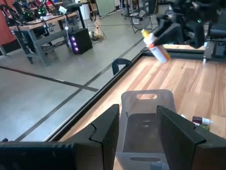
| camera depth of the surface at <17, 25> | 3.13 m. |
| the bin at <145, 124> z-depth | 0.42 m. |
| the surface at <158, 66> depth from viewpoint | 0.70 m. |
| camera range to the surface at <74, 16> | 3.63 m. |
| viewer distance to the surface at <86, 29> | 3.59 m. |
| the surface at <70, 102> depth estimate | 2.08 m. |
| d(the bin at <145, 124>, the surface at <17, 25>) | 3.56 m. |
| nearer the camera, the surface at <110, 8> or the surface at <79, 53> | The surface at <79, 53>. |
